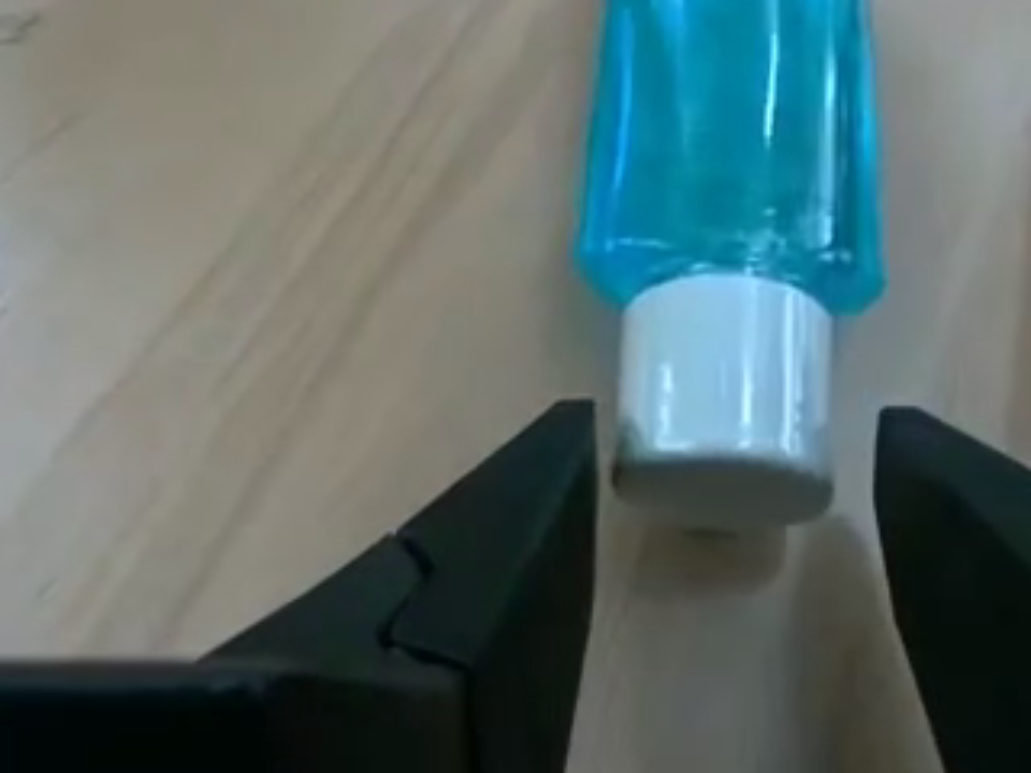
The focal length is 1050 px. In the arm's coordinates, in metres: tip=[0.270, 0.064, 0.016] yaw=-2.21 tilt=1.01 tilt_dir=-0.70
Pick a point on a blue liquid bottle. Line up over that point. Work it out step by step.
Blue liquid bottle: pixel (729, 246)
Spot straight below the gripper: (734, 468)
Error right in the image ≈ -0.002 m
Error up in the image ≈ 0.019 m
Image right, in the arm's axes = (cos(yaw), sin(yaw)) = (cos(-2.21), sin(-2.21)) = (-0.597, -0.803)
Image up, in the arm's axes = (-sin(yaw), cos(yaw)) = (0.803, -0.597)
Move = error right * image right + error up * image up = -0.002 * (-0.597, -0.803) + 0.019 * (0.803, -0.597) = (0.016, -0.010) m
New position = tip + move = (0.270, 0.064) + (0.016, -0.010) = (0.286, 0.054) m
Length of the move = sqrt(0.016^2 + (-0.010)^2) = 0.019 m
Lined up before moving (within 0.02 m)? 0.019 < 0.02, so yes
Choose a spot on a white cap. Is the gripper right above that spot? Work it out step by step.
White cap: pixel (729, 336)
Spot straight below the gripper: (734, 468)
Error right in the image ≈ -0.002 m
Error up in the image ≈ 0.009 m
Image right, in the arm's axes = (cos(yaw), sin(yaw)) = (cos(-2.21), sin(-2.21)) = (-0.597, -0.803)
Image up, in the arm's axes = (-sin(yaw), cos(yaw)) = (0.803, -0.597)
Move = error right * image right + error up * image up = -0.002 * (-0.597, -0.803) + 0.009 * (0.803, -0.597) = (0.008, -0.004) m
New position = tip + move = (0.270, 0.064) + (0.008, -0.004) = (0.278, 0.060) m
Length of the move = sqrt(0.008^2 + (-0.004)^2) = 0.009 m
Lined up (within 0.02 m)? 0.009 < 0.02, so yes
